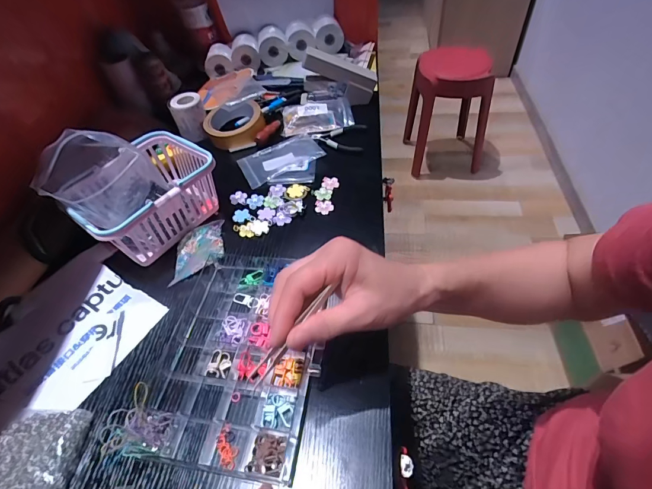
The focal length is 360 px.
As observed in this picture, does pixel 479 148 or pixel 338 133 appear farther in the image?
pixel 479 148

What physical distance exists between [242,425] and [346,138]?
1.388 feet

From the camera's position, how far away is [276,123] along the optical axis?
591 mm

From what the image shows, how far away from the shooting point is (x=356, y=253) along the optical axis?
0.922 ft

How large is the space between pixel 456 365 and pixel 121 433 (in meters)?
0.897

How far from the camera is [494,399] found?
0.524 meters

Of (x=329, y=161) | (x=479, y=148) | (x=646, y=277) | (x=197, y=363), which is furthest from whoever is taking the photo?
(x=479, y=148)

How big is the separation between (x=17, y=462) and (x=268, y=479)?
213mm

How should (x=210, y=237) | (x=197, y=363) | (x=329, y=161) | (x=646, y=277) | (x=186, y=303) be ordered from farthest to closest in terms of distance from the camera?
1. (x=329, y=161)
2. (x=210, y=237)
3. (x=186, y=303)
4. (x=197, y=363)
5. (x=646, y=277)

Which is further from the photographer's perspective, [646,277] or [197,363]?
[197,363]

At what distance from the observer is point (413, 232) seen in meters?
1.409

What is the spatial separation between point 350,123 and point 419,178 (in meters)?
0.991

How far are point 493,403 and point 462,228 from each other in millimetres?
941

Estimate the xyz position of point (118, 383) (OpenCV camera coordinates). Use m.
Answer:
(-0.204, 0.137, 0.352)

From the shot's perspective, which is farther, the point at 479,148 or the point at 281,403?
the point at 479,148

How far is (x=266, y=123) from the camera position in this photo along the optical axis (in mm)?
602

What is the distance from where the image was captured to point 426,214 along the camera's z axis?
1440mm

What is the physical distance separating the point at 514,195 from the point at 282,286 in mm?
1384

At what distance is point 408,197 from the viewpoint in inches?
57.82

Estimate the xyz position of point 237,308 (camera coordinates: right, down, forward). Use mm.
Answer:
(-96, 69, 390)

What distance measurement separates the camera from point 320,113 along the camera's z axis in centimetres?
58.7

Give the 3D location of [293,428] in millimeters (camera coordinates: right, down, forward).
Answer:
(-28, 158, 307)

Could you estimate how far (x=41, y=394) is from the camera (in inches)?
13.57
